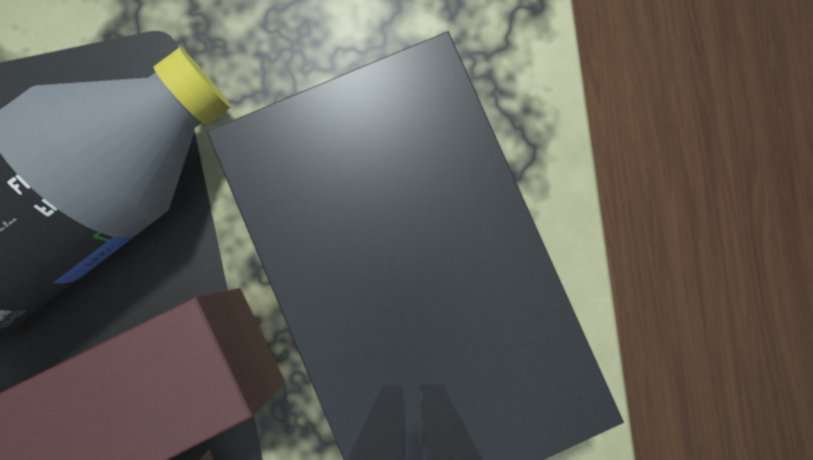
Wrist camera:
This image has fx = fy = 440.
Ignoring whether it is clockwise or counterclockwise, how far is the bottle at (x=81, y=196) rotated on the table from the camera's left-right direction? 39 deg
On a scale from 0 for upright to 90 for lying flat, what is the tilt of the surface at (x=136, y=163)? 33 deg
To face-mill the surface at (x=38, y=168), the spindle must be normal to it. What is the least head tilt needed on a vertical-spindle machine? 15 deg
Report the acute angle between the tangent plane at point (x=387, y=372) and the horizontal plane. 0 deg
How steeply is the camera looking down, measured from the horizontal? 87 deg
